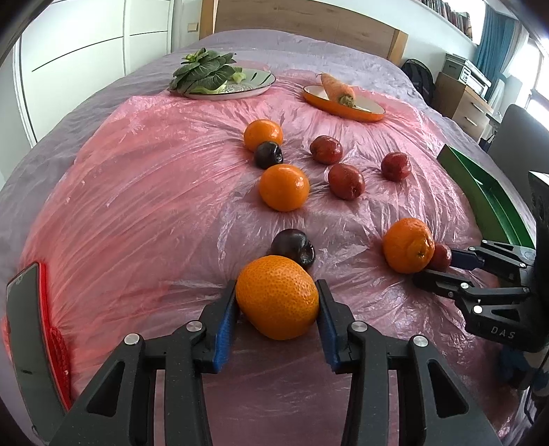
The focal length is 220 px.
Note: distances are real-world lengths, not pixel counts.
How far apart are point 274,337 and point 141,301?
0.076 meters

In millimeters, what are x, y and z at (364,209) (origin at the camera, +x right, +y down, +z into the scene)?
(77, -12, 171)

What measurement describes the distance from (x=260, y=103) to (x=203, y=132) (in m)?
0.128

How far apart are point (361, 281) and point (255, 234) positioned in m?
0.075

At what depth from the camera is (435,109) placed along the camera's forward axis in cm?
123.7

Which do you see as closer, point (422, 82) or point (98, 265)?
point (98, 265)

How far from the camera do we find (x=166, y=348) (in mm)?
63

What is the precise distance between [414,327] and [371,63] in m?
1.410

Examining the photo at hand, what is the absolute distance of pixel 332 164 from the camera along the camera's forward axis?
8.11 inches

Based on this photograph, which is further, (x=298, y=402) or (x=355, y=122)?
(x=355, y=122)

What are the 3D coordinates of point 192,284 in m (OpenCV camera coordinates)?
(-0.046, 0.034, 0.110)

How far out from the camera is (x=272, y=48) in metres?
0.848

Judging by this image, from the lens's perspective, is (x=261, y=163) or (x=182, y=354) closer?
(x=182, y=354)

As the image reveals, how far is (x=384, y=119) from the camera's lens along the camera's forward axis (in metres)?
0.355

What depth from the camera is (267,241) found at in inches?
5.40

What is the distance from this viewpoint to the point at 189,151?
0.587 ft

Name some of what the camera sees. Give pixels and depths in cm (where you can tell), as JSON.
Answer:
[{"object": "pink plastic sheet", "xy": [152, 204], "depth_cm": 13.8}, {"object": "dark plum", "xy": [295, 248], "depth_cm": 12.2}, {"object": "red tray", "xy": [45, 309]}]

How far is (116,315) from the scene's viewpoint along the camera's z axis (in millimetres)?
90
